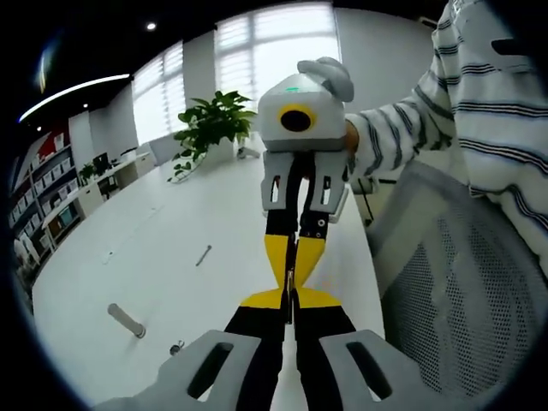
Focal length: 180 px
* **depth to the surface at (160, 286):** 0.235 m
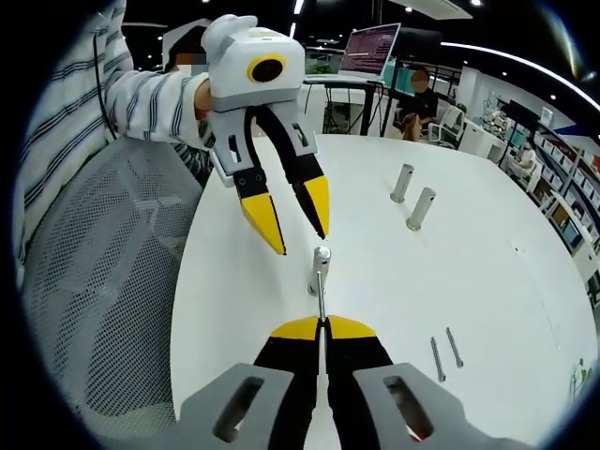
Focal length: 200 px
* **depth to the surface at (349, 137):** 0.515 m
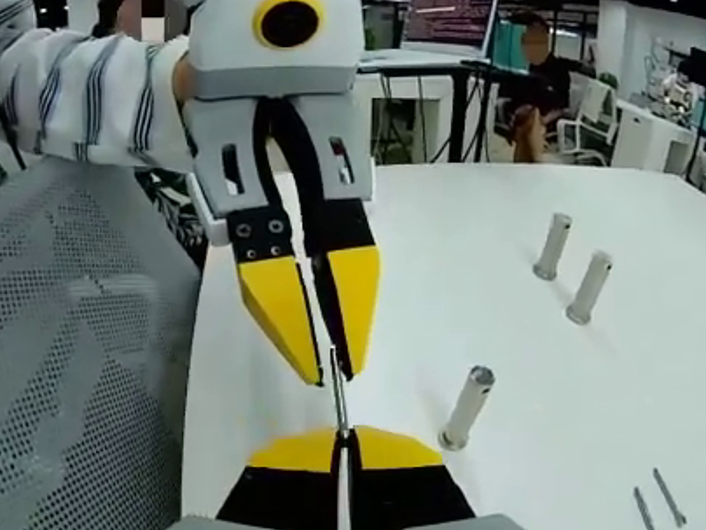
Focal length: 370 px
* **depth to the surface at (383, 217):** 0.429 m
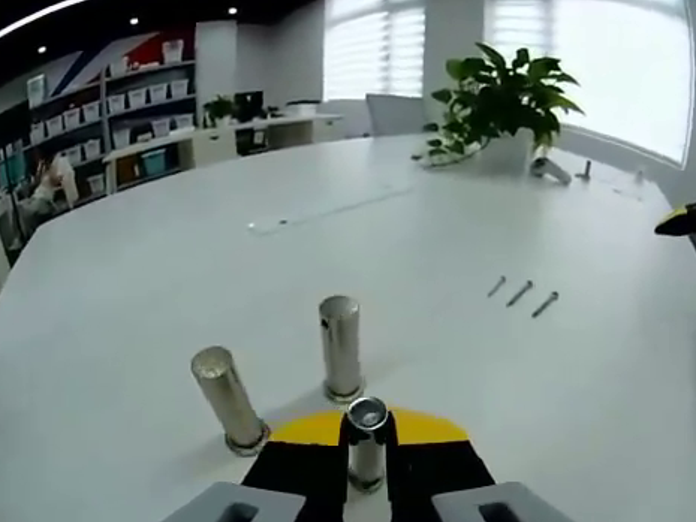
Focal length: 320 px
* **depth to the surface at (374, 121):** 1.297 m
